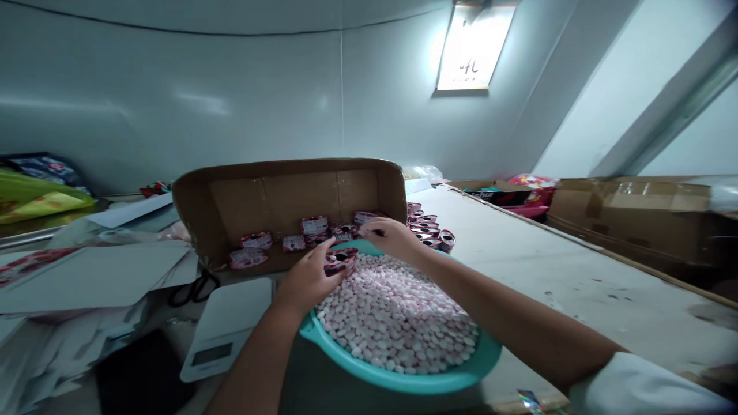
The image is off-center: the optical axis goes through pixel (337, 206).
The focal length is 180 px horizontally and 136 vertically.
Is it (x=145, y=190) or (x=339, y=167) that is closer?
(x=339, y=167)

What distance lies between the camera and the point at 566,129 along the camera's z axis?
3.986 feet

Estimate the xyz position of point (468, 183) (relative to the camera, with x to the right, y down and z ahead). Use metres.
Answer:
(1.027, -0.240, 1.429)

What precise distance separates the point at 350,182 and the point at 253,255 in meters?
0.411

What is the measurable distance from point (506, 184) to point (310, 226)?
163.5 centimetres

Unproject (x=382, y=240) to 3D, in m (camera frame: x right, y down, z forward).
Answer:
(0.078, 0.081, 0.322)

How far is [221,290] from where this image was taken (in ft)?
1.283

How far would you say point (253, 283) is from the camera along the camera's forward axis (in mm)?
400

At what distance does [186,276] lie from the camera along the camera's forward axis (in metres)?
0.393

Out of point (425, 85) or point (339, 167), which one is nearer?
point (339, 167)

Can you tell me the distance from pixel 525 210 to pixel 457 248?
3.576ft

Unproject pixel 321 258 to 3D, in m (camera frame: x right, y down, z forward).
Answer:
(-0.028, 0.113, 0.296)

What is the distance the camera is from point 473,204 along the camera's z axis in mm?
835

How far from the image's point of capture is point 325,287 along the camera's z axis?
0.283 meters

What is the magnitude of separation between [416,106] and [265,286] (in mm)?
1354

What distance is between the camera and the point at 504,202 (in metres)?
1.179

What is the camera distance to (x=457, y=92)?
40.95 inches

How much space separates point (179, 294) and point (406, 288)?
511mm

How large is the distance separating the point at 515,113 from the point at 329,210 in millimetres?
1501

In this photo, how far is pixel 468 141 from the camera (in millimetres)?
1228
